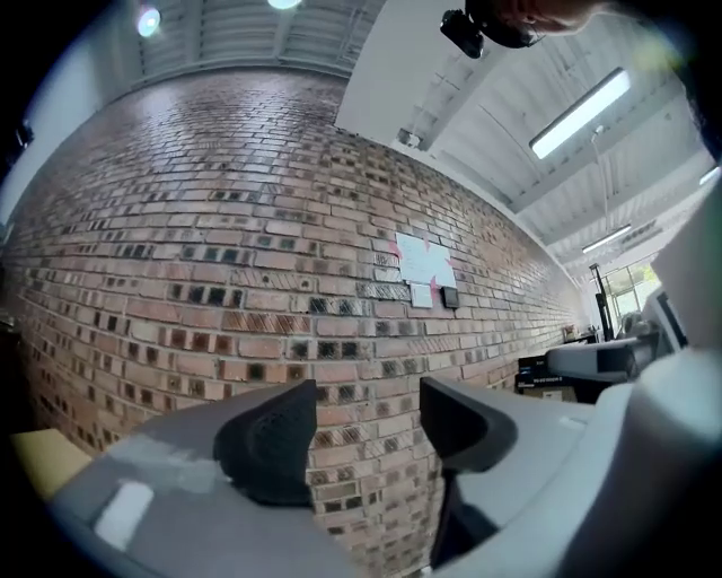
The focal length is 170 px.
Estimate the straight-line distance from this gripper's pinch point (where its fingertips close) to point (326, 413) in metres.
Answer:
0.39

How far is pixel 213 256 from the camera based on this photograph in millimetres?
387

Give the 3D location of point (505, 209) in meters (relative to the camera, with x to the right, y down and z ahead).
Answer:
(1.603, -0.989, 1.536)

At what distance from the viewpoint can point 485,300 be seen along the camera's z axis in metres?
0.77

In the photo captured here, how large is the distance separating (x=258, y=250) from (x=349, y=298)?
0.31m

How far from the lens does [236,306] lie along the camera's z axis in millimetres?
380

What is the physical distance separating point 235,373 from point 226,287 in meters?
0.22

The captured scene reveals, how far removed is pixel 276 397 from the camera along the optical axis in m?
0.06

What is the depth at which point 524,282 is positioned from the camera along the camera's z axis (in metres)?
1.08

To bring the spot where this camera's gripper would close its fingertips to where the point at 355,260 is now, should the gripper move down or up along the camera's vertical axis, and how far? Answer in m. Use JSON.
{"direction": "up", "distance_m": 0.167}

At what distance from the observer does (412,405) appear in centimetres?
46.9

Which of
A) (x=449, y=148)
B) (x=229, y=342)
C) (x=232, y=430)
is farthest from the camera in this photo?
(x=449, y=148)

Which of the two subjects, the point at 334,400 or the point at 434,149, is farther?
the point at 434,149

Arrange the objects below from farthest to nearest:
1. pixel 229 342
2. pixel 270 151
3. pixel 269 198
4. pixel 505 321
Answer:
pixel 505 321 → pixel 270 151 → pixel 269 198 → pixel 229 342

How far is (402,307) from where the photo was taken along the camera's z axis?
22.20 inches

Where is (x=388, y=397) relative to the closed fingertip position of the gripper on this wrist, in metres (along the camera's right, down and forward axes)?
(0.054, 0.249, 0.343)

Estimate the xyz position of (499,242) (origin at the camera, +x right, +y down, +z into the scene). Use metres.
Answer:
(1.003, -0.401, 1.083)

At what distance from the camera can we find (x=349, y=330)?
0.47 metres

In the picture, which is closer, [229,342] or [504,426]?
[504,426]

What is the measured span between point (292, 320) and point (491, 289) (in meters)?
0.97

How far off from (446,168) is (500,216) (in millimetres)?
715

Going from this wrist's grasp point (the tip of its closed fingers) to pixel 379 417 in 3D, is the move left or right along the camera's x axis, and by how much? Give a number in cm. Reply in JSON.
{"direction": "right", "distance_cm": 2.7}

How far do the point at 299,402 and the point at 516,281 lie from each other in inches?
57.59

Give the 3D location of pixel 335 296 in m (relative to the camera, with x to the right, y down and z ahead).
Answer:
(-0.093, 0.005, 0.494)

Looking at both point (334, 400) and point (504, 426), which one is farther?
point (334, 400)

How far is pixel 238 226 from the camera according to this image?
439 mm

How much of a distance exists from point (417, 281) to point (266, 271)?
51.0 centimetres
